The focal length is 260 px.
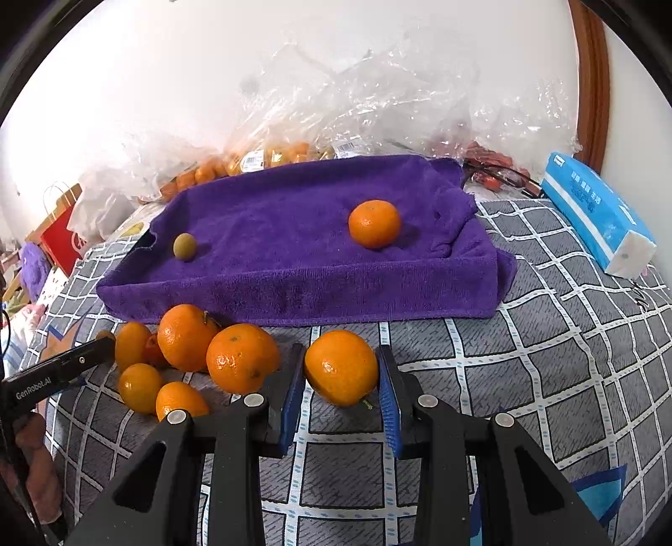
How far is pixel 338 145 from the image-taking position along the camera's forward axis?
0.33 metres

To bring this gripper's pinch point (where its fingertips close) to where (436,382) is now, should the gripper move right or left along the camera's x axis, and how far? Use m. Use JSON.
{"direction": "right", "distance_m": 0.049}

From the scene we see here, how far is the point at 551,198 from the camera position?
0.733 ft

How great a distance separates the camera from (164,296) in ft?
0.51

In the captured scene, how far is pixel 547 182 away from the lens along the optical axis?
224 millimetres

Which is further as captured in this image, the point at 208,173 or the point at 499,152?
the point at 208,173

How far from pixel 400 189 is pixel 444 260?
156 mm

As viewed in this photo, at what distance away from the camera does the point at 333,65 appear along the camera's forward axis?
0.979ft

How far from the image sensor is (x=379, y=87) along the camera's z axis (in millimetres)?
264

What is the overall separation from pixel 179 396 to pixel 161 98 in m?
0.62

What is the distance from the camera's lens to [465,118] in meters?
0.24

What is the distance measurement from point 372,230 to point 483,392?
130 millimetres

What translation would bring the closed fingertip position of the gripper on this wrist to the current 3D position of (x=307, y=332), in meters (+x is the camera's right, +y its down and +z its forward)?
(-0.022, -0.008, 0.030)

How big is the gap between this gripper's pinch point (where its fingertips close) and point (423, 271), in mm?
64

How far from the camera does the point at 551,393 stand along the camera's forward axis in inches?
3.85

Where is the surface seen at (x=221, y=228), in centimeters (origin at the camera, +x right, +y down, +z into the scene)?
(-13.5, -6.6, 26.5)

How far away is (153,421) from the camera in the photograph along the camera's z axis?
11.4cm

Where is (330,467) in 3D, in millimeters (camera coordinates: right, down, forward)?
(-5, 83, 98)

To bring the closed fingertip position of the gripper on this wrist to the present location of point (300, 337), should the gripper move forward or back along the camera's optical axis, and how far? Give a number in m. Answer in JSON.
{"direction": "forward", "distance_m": 0.028}

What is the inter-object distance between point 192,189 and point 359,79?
0.28 meters

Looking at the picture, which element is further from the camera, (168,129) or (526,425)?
(168,129)

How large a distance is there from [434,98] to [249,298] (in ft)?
0.97

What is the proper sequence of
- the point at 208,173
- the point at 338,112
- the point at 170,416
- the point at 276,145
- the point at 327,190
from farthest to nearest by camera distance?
the point at 208,173 > the point at 276,145 > the point at 338,112 > the point at 327,190 > the point at 170,416

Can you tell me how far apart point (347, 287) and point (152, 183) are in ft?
1.44

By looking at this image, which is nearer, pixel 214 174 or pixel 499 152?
pixel 499 152

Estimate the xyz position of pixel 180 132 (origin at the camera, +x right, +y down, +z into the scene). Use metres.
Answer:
(-0.355, -0.341, 0.415)

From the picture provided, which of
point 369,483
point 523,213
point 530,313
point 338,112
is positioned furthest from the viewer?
point 338,112
